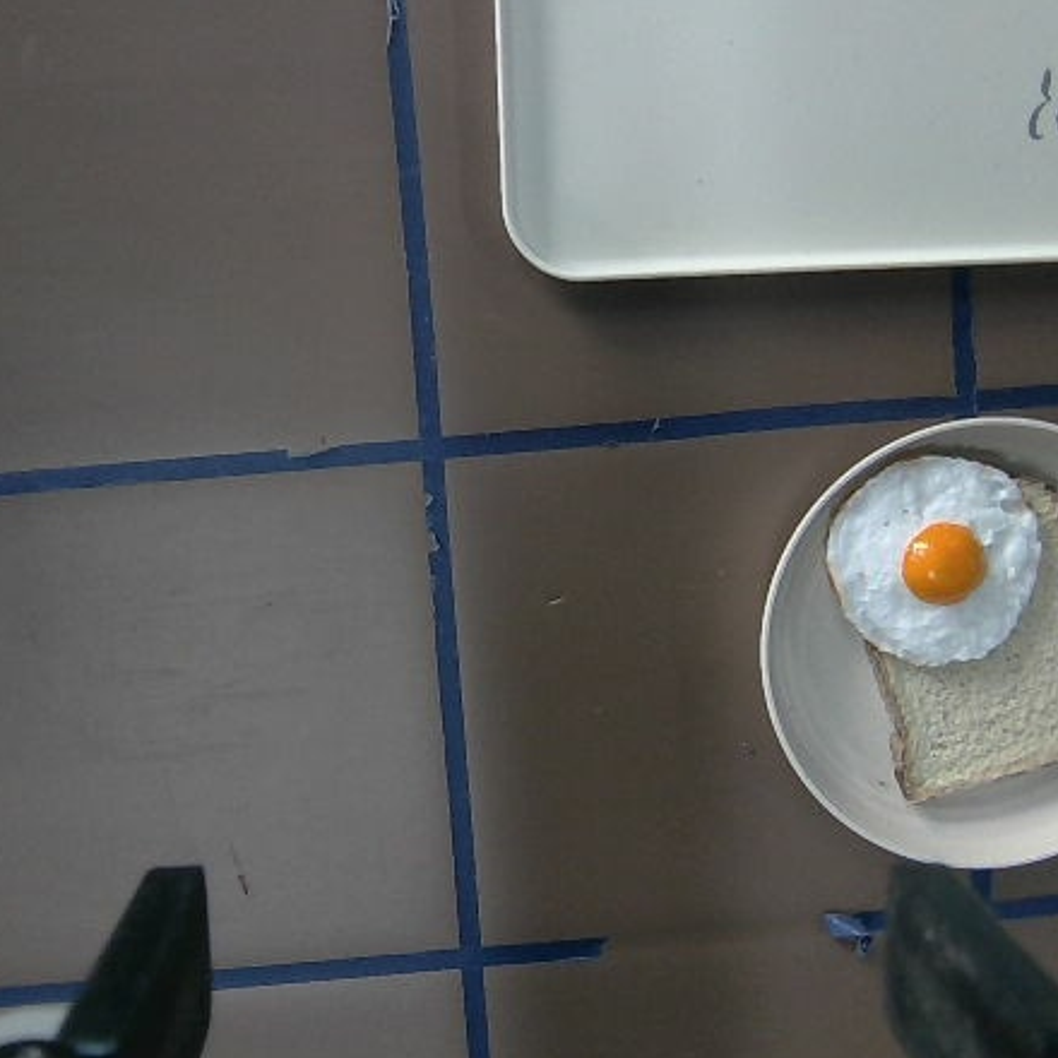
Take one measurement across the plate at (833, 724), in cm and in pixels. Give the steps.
Real size ≈ 19.8 cm
Edges: (987, 419), (987, 866)
Size in the image = 866 − 419 = 447 px
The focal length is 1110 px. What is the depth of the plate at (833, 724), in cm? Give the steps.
Distance from the camera = focal length × real size ÷ size in the image = 1110 × 19.8 ÷ 447 = 49.2 cm
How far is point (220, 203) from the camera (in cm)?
48.6
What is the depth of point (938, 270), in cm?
49.4
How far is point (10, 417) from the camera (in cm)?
49.4
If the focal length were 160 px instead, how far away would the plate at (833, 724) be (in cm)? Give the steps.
Distance from the camera = focal length × real size ÷ size in the image = 160 × 19.8 ÷ 447 = 7.1 cm
